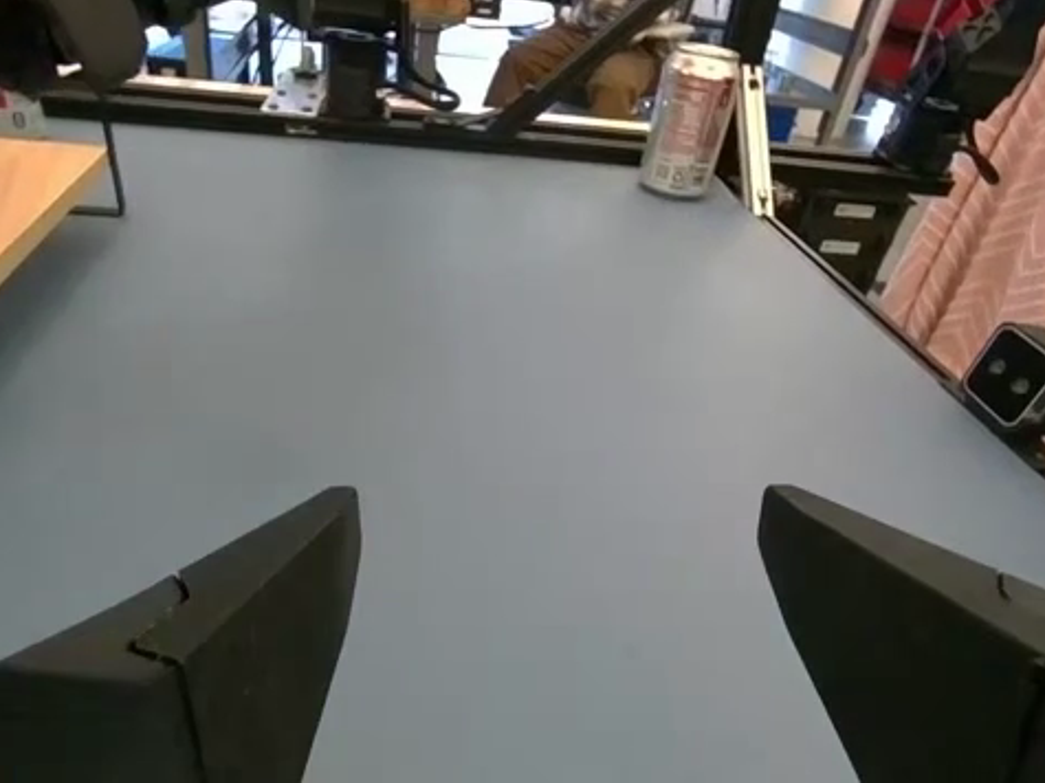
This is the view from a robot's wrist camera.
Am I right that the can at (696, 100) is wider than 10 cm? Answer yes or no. No
